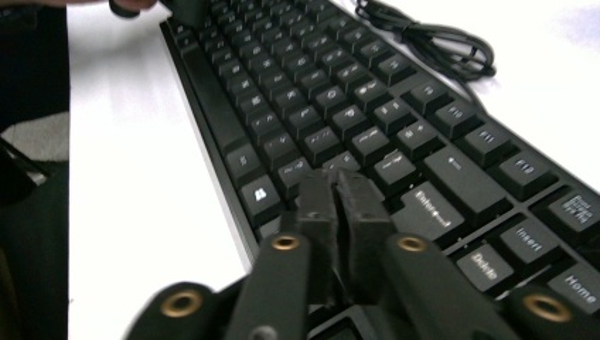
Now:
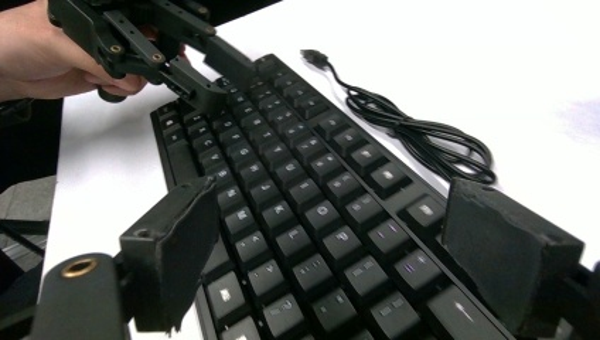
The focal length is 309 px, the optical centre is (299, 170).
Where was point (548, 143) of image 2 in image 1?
[548, 46]
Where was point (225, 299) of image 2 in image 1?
[243, 164]
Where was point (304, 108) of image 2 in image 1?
[315, 13]
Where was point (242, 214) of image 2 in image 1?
[256, 100]
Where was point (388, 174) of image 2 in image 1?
[394, 65]
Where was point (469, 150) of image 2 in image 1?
[472, 49]
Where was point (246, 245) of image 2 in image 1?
[261, 123]
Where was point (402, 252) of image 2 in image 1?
[403, 125]
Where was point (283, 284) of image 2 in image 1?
[295, 150]
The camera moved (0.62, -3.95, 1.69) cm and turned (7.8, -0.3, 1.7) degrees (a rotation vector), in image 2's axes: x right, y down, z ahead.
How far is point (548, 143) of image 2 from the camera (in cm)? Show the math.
Match in image 1: (548, 46)
Lens distortion: small
Without the rotation = (548, 46) rotated by (-7.8, 0.3, -1.7) degrees = (536, 85)
Disparity in y = 85 - 143 = -58 px
Pixels from centre = 85 - 170 = -85 px
Depth = (focal length · move down - pixels from centre · move ahead) / disparity = (309 · (-3.95) - (-85) · 1.69) / (-58) = (-1220.55 - (-143.65)) / (-58) = -1076.9 / (-58) = 18.6 cm
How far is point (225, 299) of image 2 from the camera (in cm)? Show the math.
Match in image 1: (243, 164)
Lens distortion: small
Without the rotation = (243, 164) rotated by (-7.8, 0.3, -1.7) degrees = (245, 208)
Disparity in y = 208 - 299 = -91 px
Pixels from centre = 208 - 170 = 38 px
Depth = (focal length · move down - pixels from centre · move ahead) / disparity = (309 · (-3.95) - 38 · 1.69) / (-91) = (-1220.55 - 64.22) / (-91) = -1284.77 / (-91) = 14.1 cm
